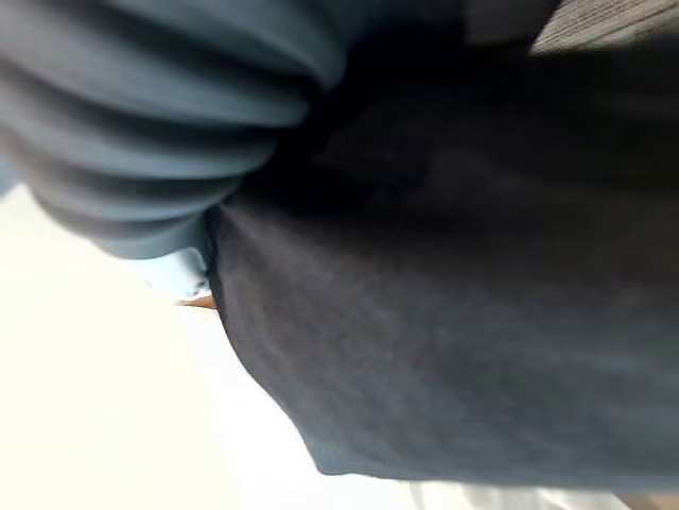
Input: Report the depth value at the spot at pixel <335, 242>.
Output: 7.3 cm.
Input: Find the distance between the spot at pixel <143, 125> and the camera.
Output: 6.0 cm.
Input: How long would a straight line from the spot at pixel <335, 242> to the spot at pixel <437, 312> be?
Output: 2.5 cm.
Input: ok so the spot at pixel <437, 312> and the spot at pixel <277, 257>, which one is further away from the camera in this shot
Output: The spot at pixel <277, 257>.
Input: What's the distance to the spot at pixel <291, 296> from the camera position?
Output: 8.4 cm.
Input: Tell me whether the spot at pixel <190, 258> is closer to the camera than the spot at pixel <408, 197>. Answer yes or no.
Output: No.
